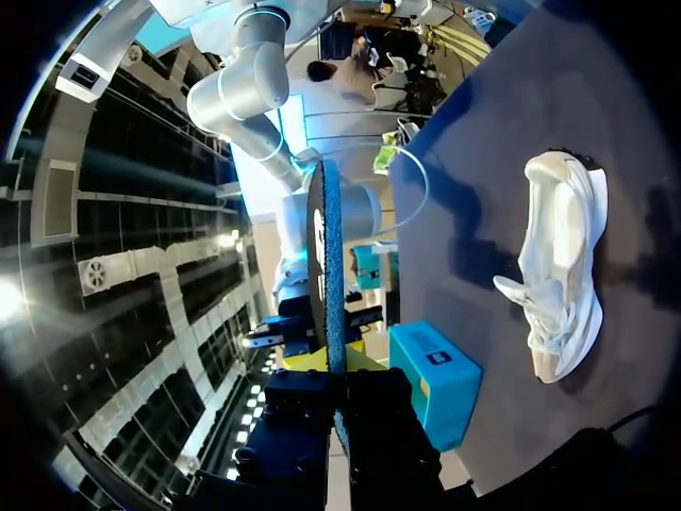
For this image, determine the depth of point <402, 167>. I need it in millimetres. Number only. 822
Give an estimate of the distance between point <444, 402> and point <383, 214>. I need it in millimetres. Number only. 2112
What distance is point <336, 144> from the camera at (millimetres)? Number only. 1927
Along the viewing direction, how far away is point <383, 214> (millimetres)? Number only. 2324
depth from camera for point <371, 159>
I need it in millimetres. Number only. 2004
